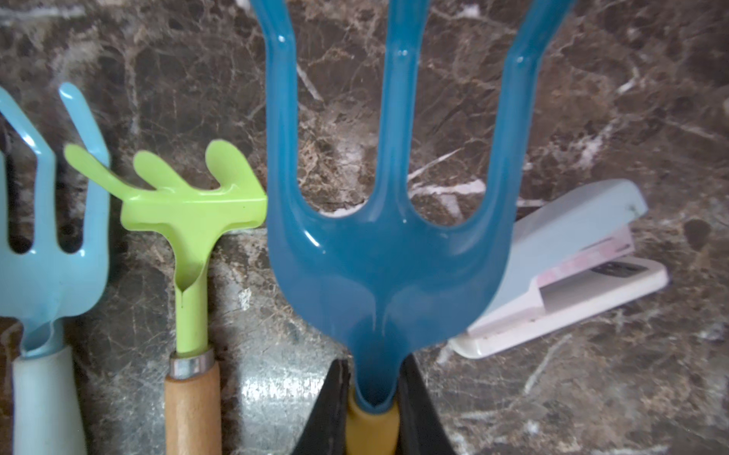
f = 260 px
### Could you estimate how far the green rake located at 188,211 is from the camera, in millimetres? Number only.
126

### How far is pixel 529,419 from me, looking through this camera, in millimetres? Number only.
151

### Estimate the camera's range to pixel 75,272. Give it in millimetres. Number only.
124

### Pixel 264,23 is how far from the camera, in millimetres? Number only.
131

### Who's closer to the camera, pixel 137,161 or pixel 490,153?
pixel 137,161

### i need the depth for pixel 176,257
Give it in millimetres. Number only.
127

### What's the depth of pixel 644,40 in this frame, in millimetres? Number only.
141

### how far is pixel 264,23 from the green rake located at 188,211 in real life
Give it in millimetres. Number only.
97

